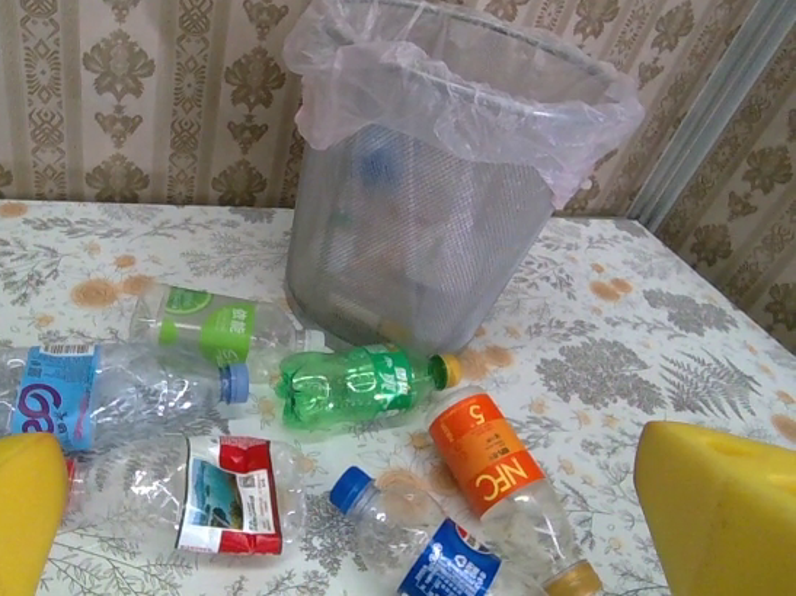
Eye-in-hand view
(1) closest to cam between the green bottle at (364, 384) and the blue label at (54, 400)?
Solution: The blue label.
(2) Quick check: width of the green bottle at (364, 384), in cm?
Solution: 5.5 centimeters.
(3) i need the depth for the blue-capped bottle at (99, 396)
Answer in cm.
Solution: 39.1 centimeters.
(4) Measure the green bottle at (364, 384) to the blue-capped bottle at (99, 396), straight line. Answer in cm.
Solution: 19.5 centimeters.
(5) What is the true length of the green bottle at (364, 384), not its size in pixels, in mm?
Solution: 158 millimeters.
